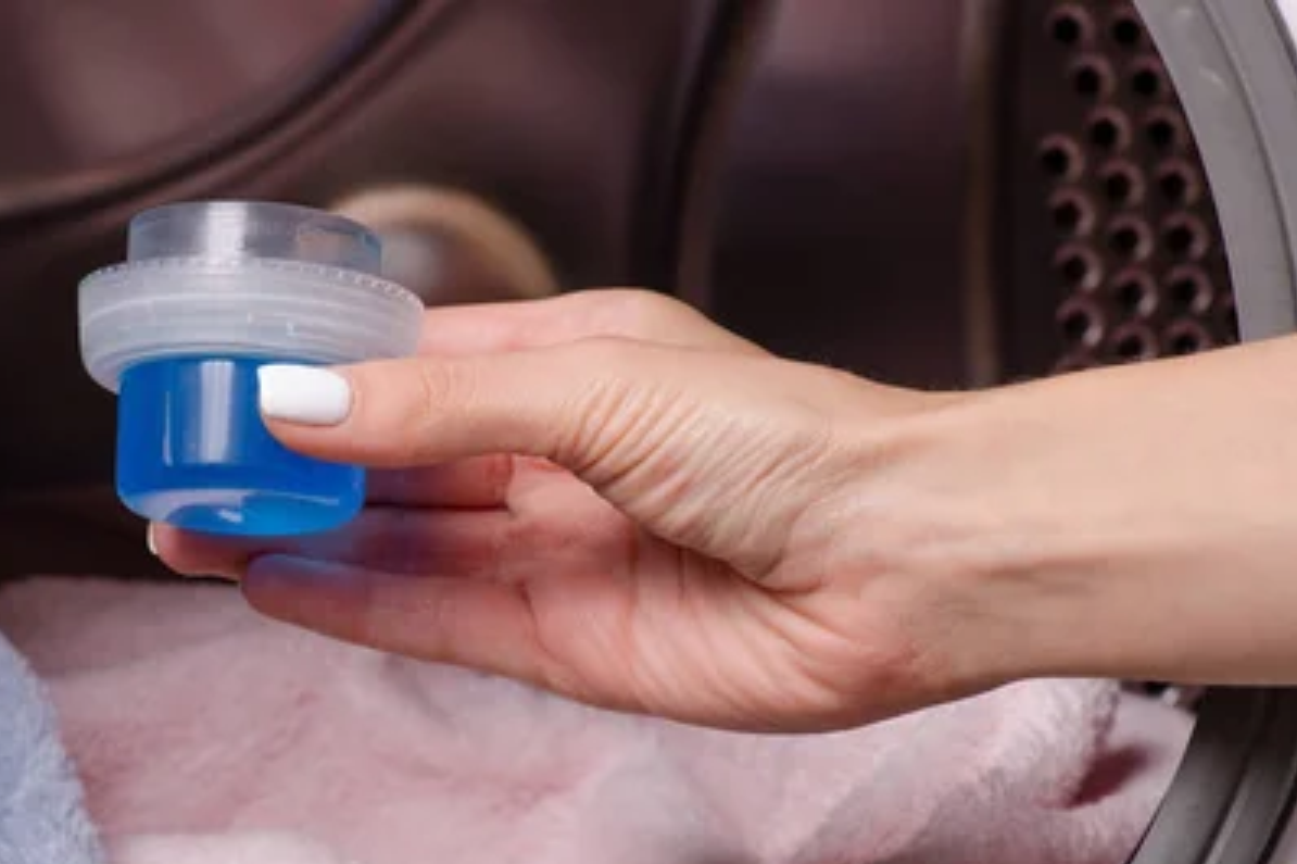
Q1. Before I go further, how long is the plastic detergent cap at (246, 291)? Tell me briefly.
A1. The span of the plastic detergent cap at (246, 291) along its longest direction is 0.063 m.

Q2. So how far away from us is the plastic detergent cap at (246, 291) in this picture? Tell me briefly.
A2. From the lens, the plastic detergent cap at (246, 291) is about 0.575 m away.

